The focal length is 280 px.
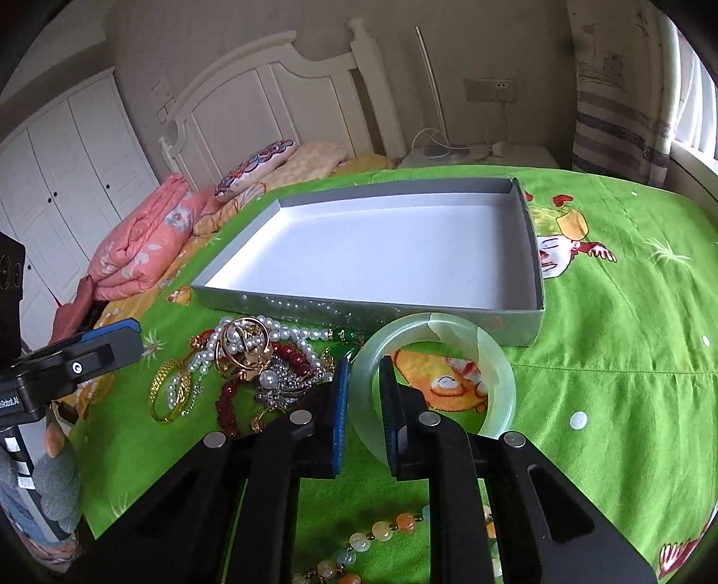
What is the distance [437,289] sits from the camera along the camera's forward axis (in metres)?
0.185

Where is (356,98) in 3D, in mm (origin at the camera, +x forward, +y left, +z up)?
(821, 19, 724)

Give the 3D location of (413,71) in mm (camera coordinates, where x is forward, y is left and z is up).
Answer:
(702, -179, 775)

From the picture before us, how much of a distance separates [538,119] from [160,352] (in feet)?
3.686

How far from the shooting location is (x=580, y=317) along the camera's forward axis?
5.21 inches

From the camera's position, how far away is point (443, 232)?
0.231 m

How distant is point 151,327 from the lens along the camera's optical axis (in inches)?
10.54

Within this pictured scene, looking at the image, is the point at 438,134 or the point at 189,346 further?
the point at 438,134

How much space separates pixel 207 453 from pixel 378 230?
0.778 feet

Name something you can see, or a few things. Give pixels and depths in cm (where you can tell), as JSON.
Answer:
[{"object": "pearl necklace", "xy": [287, 335]}, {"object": "green cartoon cover", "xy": [628, 382]}, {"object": "multicoloured stone bead strand", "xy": [359, 544]}, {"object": "patterned cushion", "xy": [256, 169], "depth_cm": 82.7}, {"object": "shallow grey box", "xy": [534, 265], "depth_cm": 14.3}, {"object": "pale green jade bangle", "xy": [494, 360]}]

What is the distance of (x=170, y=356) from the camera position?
22.2 cm

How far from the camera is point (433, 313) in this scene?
0.453 feet

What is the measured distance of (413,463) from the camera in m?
0.061

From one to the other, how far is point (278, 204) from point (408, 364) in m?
0.282

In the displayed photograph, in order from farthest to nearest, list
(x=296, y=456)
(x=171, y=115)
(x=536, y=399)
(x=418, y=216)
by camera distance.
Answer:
(x=171, y=115), (x=418, y=216), (x=536, y=399), (x=296, y=456)

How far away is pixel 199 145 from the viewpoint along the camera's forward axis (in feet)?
3.986

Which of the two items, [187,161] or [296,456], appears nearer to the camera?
[296,456]

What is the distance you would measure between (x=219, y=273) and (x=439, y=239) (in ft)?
0.725
